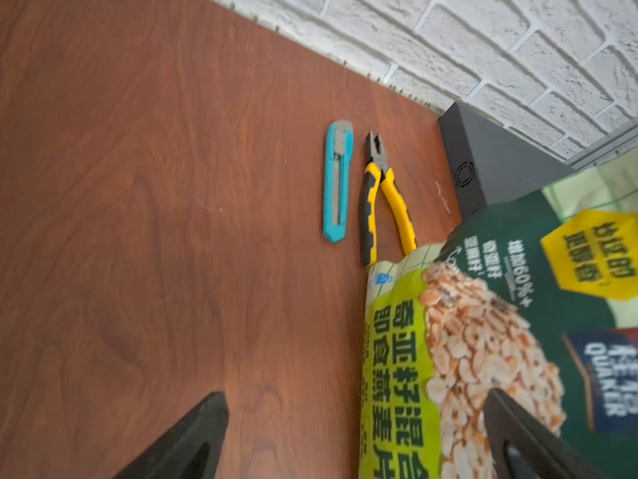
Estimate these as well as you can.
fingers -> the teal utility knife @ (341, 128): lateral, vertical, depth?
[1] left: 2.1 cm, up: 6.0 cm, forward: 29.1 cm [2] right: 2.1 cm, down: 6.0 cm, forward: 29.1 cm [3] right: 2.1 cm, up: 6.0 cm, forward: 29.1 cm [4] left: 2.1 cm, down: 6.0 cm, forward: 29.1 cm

1

